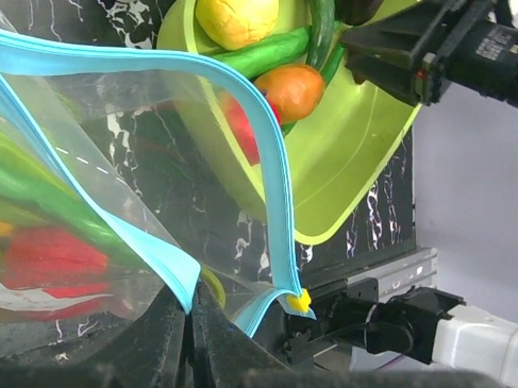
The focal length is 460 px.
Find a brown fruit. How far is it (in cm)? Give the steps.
Location: (291, 84)
Edge pixels: (279, 67), (310, 112)
Apparent size = √((310 - 279)² + (112 - 67)²) = 55 px
Physical size ≈ 5.4 cm
Depth = focal length · physical size / apparent size = 460 · 5.4 / 55 = 45.2 cm
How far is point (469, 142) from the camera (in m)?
0.71
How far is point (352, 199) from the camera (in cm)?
48.8
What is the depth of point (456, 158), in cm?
72.6
